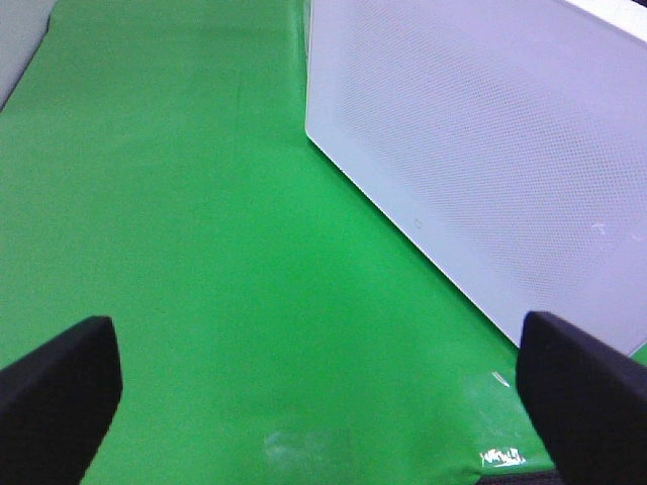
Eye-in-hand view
The depth of point (348, 173) is 51.1 cm.
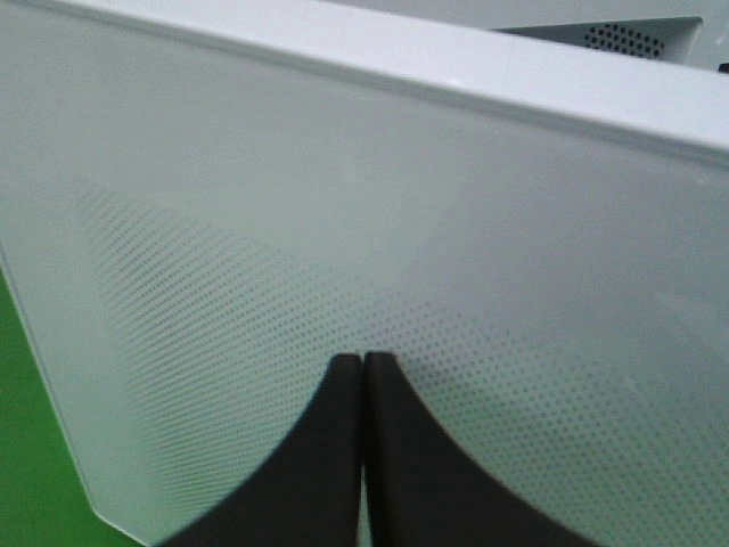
The depth of point (386, 443) is 8.3 cm.
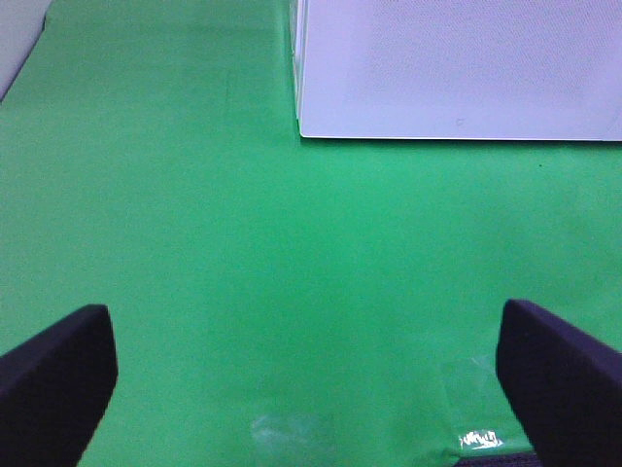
The depth of point (508, 331) is 11.7 cm.
